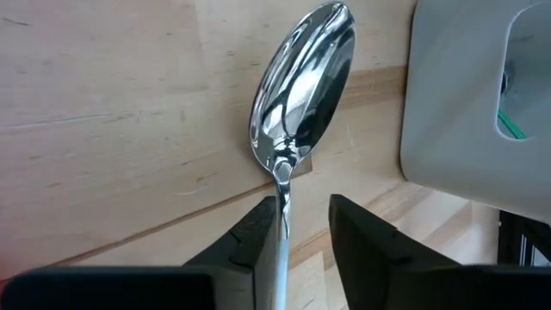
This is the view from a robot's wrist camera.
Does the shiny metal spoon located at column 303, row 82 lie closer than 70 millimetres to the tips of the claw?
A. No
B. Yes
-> B.
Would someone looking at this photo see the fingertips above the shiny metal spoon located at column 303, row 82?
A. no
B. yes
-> A.
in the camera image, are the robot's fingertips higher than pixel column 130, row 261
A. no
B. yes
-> B.
